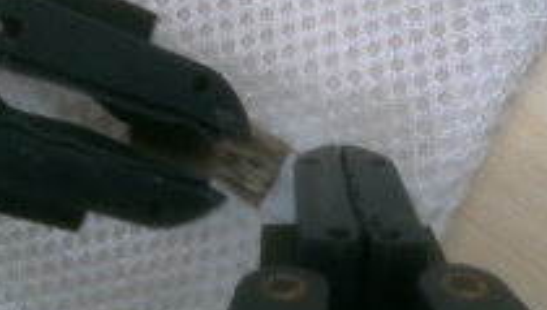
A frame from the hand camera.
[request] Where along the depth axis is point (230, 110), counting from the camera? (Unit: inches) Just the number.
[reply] 3.6
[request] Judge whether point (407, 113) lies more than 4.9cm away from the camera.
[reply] yes
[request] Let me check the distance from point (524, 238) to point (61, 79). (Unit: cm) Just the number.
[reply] 8.5
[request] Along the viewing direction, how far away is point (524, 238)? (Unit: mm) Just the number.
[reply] 105
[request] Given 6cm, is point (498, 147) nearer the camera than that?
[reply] no
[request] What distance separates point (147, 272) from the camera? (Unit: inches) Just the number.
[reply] 4.4
